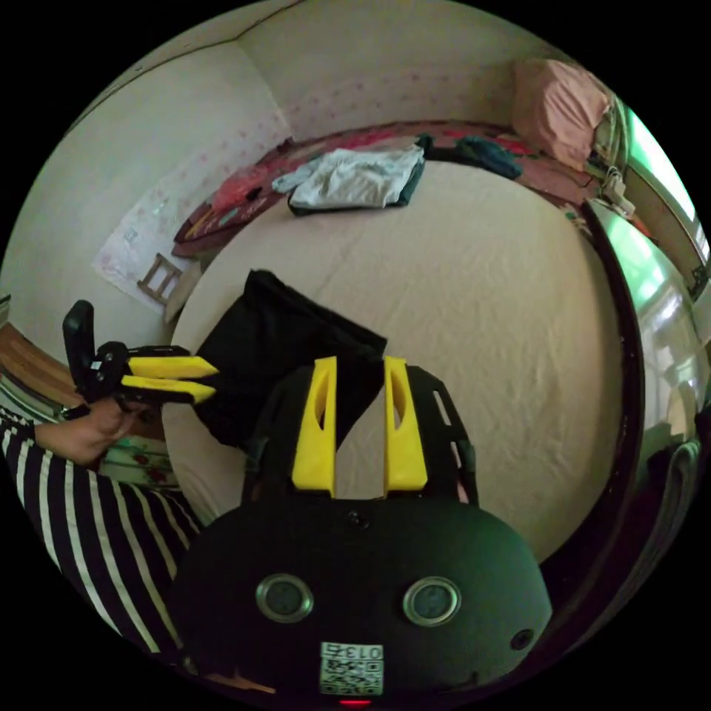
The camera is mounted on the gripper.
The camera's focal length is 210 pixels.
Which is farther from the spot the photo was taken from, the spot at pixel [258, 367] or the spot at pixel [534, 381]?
the spot at pixel [258, 367]

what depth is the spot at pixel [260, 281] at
approximately 338 millimetres

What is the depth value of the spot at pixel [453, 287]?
approximately 259 millimetres

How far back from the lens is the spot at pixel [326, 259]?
approximately 353 millimetres

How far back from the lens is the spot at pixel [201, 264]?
approximately 1253 millimetres

